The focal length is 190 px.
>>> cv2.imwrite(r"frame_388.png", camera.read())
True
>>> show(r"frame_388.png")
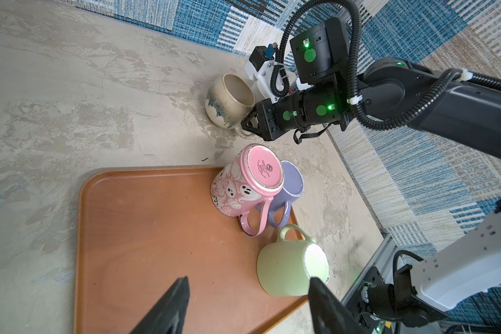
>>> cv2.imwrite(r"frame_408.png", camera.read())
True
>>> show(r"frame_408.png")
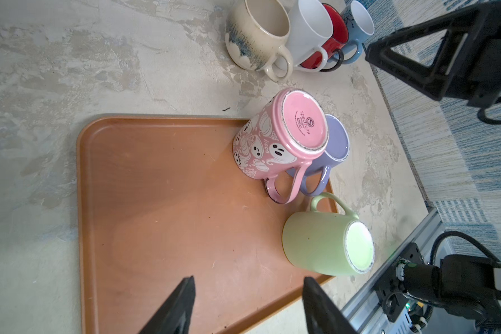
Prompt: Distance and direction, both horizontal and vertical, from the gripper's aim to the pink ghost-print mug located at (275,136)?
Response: right: 3.2 centimetres; up: 1.9 centimetres

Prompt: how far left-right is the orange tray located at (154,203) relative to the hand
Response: left: 11.4 centimetres

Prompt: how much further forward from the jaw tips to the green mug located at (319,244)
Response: 11.1 centimetres

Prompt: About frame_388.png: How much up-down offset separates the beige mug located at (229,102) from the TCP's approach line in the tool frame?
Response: up: 2.1 centimetres

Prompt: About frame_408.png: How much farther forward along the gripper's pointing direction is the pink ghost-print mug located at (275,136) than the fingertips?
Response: 13.4 centimetres

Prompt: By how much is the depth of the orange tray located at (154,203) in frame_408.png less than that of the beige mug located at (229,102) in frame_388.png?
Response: 13.8 centimetres

